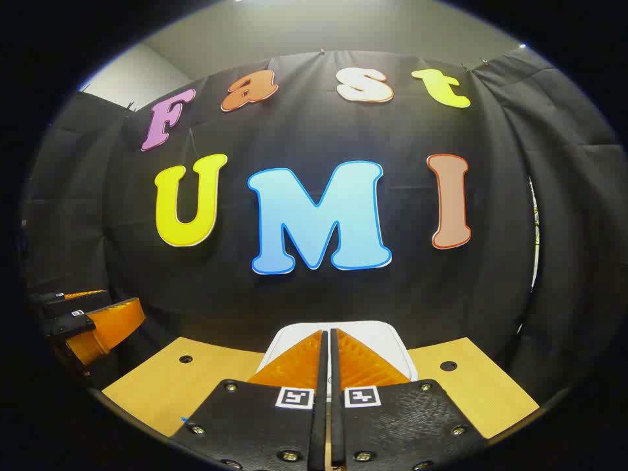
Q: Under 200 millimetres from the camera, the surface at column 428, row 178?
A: No.
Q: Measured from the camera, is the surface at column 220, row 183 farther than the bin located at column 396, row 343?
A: Yes.
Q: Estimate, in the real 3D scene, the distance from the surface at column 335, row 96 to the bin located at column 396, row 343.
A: I'd say 735 millimetres.
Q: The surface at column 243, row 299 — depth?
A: About 556 millimetres from the camera.
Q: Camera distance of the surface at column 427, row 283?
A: Somewhere near 502 millimetres.
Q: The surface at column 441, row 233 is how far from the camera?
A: Its depth is about 481 millimetres.
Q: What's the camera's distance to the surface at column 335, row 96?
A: About 515 millimetres from the camera.
